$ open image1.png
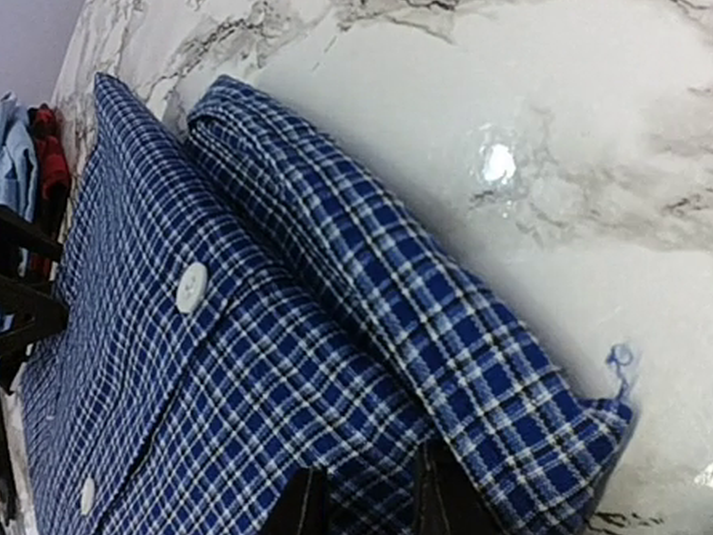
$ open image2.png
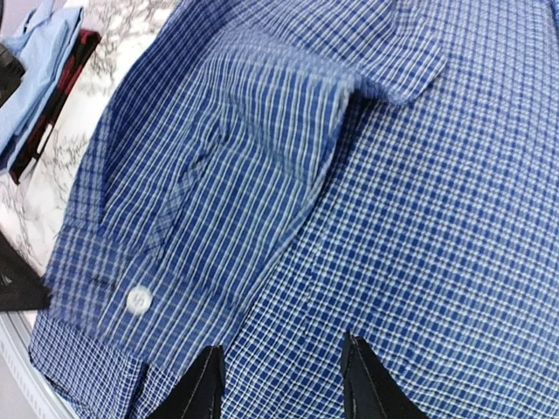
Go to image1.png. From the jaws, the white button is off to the left as seen in the photo.
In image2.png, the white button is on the left.
